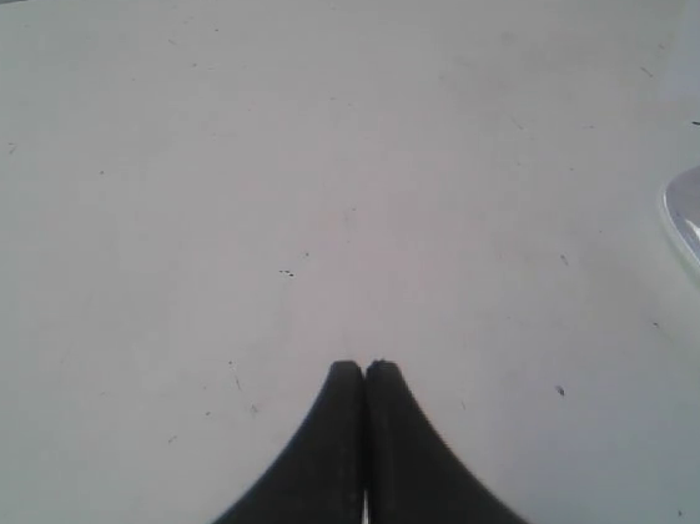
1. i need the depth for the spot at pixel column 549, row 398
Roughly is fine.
24 cm
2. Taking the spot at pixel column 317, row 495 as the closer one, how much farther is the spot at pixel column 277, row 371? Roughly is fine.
19 cm
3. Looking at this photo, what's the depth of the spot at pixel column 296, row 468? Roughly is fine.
8 cm
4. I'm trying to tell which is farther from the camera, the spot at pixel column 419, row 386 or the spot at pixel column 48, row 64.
The spot at pixel column 48, row 64
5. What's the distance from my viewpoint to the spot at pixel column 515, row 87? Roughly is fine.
41 cm
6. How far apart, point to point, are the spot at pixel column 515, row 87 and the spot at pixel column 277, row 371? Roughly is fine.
26 cm
